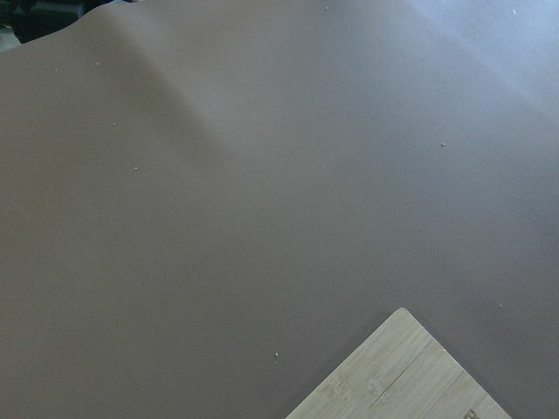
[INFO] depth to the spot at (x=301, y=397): 30.6 cm.
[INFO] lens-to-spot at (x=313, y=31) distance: 49.4 cm.
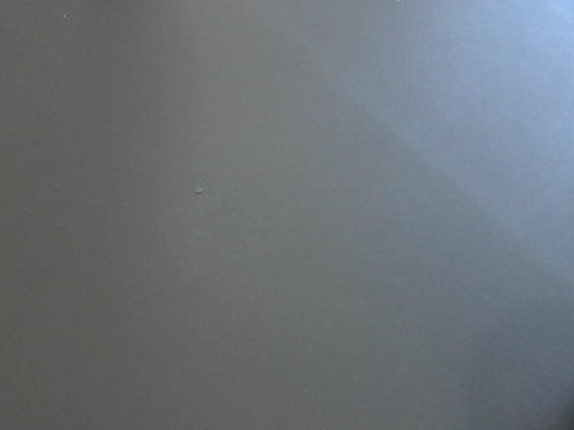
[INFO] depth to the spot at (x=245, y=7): 49.6 cm.
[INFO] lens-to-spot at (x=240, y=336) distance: 29.0 cm.
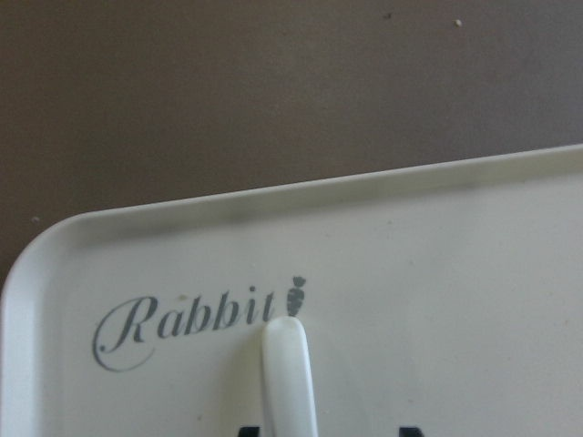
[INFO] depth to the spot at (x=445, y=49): 21.7 cm.
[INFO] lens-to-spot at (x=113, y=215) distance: 17.2 cm.
